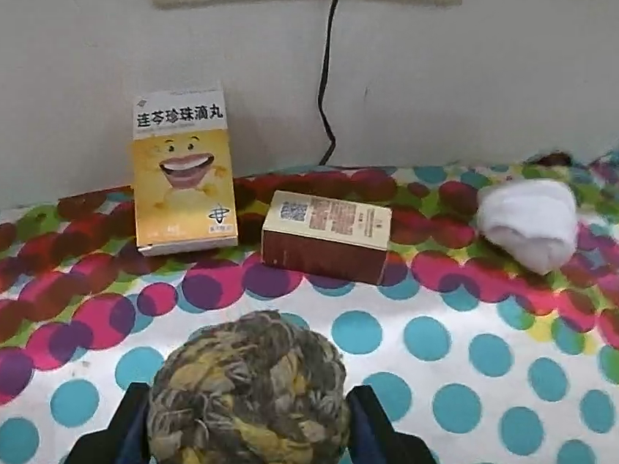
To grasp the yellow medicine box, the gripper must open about 5.0 cm.
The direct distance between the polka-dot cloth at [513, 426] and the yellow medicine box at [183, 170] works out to 19.9 cm.
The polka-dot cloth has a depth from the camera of 16.8 cm.
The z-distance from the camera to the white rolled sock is 19.9 cm.
